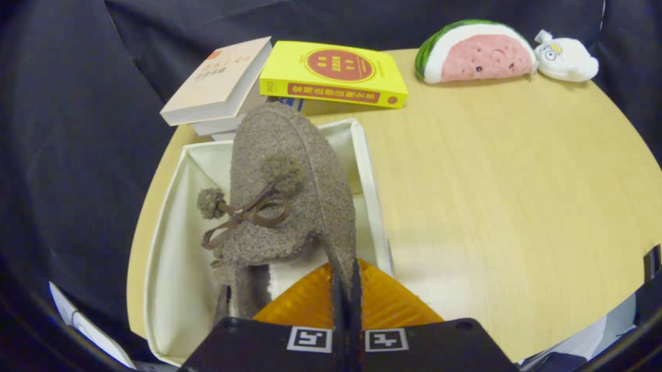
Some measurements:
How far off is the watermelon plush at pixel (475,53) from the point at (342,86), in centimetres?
28.5 centimetres
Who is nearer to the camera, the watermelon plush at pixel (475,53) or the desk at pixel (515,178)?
the desk
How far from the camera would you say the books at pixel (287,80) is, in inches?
15.5 inches
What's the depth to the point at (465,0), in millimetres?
473 millimetres
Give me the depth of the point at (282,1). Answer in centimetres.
52.9 centimetres
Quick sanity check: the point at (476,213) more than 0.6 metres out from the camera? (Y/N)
N
